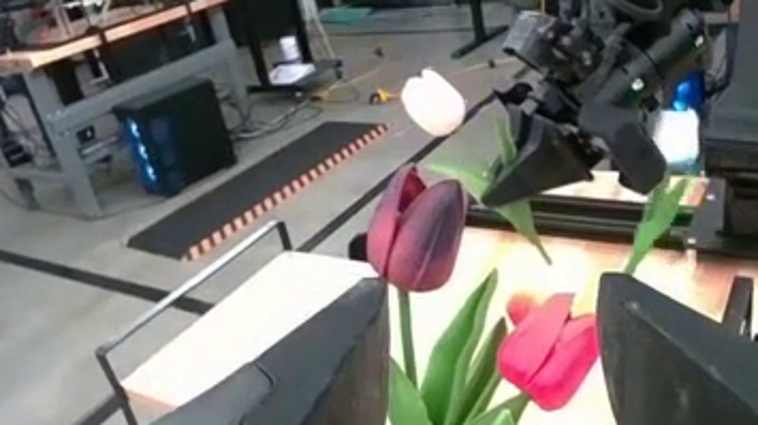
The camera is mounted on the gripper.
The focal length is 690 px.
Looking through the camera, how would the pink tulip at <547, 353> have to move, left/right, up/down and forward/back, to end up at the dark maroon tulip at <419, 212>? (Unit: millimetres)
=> left by 48 millimeters, up by 53 millimeters and back by 8 millimeters
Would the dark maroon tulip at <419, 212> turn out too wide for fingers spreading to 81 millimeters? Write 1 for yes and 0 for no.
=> 0
